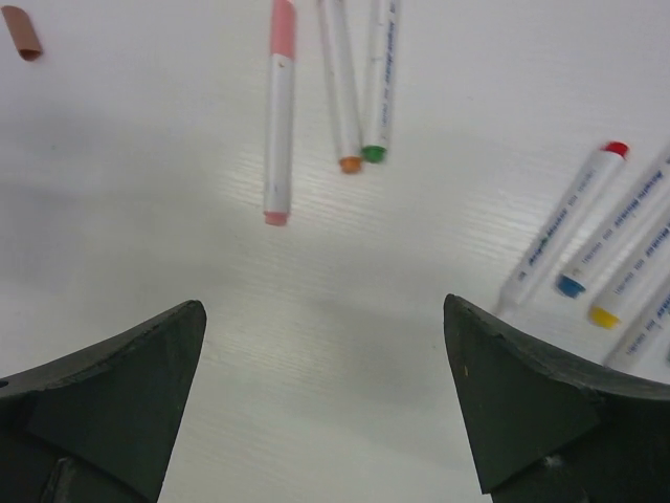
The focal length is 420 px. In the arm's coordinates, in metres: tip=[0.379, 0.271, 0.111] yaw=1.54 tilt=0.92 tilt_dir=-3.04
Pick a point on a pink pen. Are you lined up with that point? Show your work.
Pink pen: at (278, 115)
Going straight down, the gripper lands at: (352, 294)
Offset right in the image: about -0.038 m
Offset up in the image: about 0.099 m
Image right, in the arm's axes = (cos(yaw), sin(yaw)) = (cos(1.54), sin(1.54)) = (0.031, 1.000)
Image up, in the arm's axes = (-sin(yaw), cos(yaw)) = (-1.000, 0.031)
Move = offset right * image right + offset up * image up = -0.038 * (0.031, 1.000) + 0.099 * (-1.000, 0.031) = (-0.100, -0.035) m
Target = tip + move = (0.379, 0.271) + (-0.100, -0.035) = (0.279, 0.236) m
Length of the move = sqrt((-0.100)^2 + (-0.035)^2) = 0.106 m
Lined up (within 0.02 m)? 0.106 >= 0.02, so no
